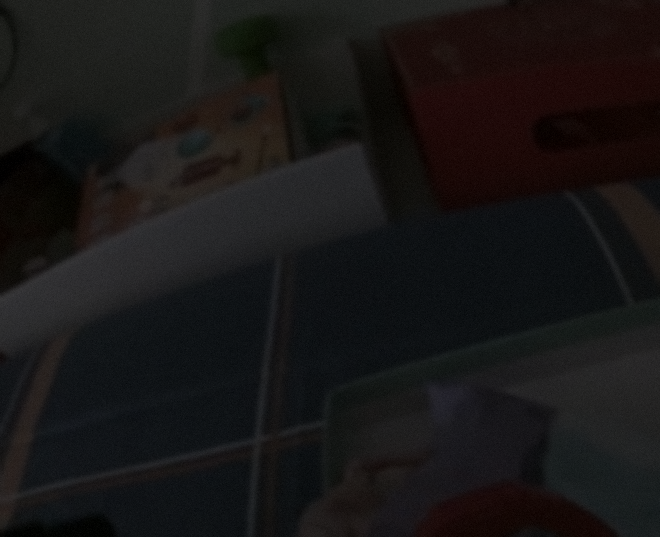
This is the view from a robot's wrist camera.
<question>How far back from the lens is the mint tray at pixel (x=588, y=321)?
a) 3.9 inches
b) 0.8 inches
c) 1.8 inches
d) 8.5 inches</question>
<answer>d</answer>
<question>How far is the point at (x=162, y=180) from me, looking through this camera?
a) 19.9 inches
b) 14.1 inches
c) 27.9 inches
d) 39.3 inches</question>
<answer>a</answer>
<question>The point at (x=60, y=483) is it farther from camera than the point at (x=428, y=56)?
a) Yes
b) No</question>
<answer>b</answer>
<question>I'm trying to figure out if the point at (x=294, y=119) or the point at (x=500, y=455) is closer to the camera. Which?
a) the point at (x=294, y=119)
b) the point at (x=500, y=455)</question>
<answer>b</answer>
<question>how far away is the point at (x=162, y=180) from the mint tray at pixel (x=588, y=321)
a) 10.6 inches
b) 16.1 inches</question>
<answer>b</answer>
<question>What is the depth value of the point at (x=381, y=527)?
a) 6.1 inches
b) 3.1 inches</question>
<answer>a</answer>
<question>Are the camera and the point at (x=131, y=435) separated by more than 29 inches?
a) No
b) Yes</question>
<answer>a</answer>
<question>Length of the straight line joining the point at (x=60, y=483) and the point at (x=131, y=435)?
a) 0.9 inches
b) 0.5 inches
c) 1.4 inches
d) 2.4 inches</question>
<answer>d</answer>
